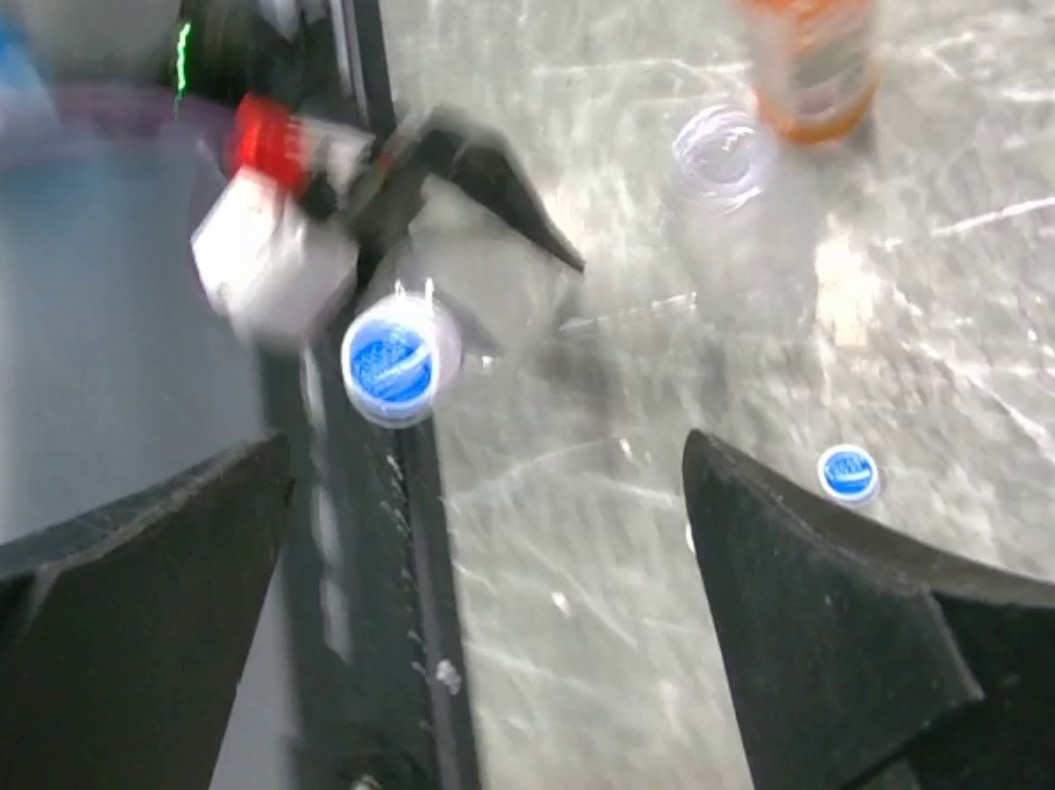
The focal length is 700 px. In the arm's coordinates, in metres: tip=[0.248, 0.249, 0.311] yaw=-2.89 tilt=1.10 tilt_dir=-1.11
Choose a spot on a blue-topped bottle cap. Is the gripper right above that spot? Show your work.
Blue-topped bottle cap: at (845, 471)
Going straight down, the gripper lands at: (688, 478)
Gap right in the picture ≈ 0.087 m
Gap up in the picture ≈ 0.002 m
Picture right, in the arm's axes = (cos(yaw), sin(yaw)) = (cos(-2.89), sin(-2.89)) = (-0.969, -0.249)
Picture up, in the arm's axes = (-sin(yaw), cos(yaw)) = (0.249, -0.969)
Move = gap right × picture right + gap up × picture up = 0.087 × (-0.969, -0.249) + 0.002 × (0.249, -0.969) = (-0.084, -0.024) m
New position = tip + move = (0.248, 0.249) + (-0.084, -0.024) = (0.164, 0.225) m
Distance to move = √((-0.084)² + (-0.024)²) = 0.087 m
Lined up (within 0.02 m)? 0.087 ≥ 0.02, so no
